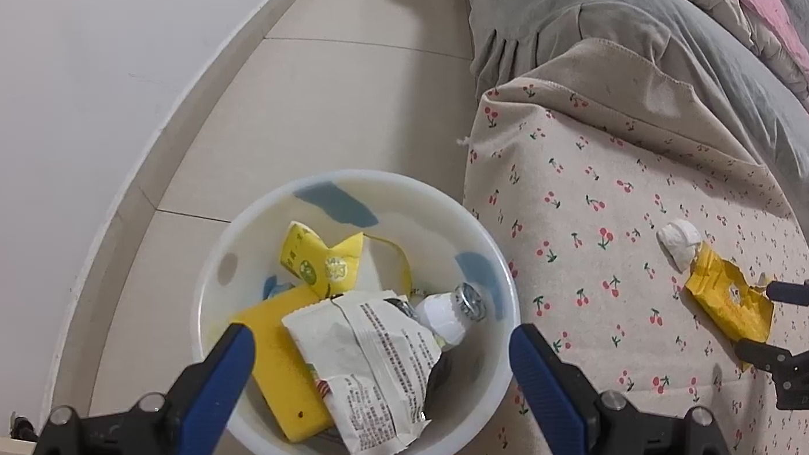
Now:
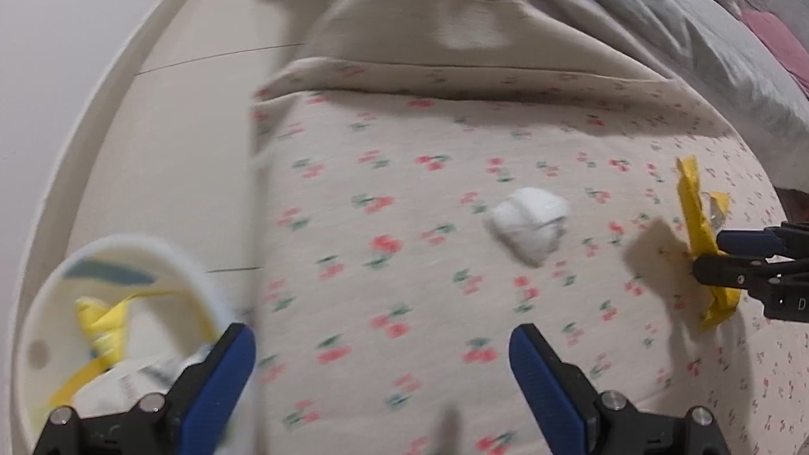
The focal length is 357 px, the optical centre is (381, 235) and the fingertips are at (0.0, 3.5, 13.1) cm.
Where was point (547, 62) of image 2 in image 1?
[695, 135]
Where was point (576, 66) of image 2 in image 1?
[710, 142]
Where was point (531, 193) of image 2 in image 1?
[683, 223]
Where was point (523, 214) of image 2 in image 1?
[680, 234]
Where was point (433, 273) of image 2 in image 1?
[631, 261]
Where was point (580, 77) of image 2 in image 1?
[710, 150]
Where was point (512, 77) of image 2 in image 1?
[671, 139]
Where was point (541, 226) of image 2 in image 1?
[690, 245]
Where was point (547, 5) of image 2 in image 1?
[701, 93]
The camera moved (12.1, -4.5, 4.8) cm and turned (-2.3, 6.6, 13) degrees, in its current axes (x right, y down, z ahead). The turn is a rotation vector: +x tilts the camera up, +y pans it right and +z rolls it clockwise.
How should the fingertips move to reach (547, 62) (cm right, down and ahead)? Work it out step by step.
In image 1: (695, 135)
Lens distortion: too large to triangulate
Depth by eye: about 19.7 cm
Right of the camera: about 11.0 cm
Down from the camera: about -11.5 cm
From the fingertips = (right, down, depth) - fingertips = (11.0, -11.5, 19.7) - (0.0, 3.5, 13.1) = (11.0, -15.0, 6.6) cm
Between the fingers? no
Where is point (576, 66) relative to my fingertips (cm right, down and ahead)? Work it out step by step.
In image 1: (710, 142)
Lens distortion: too large to triangulate
Depth by eye: about 19.8 cm
Right of the camera: about 13.5 cm
Down from the camera: about -11.6 cm
From the fingertips = (right, down, depth) - fingertips = (13.5, -11.6, 19.8) - (0.0, 3.5, 13.1) = (13.5, -15.1, 6.7) cm
Between the fingers? no
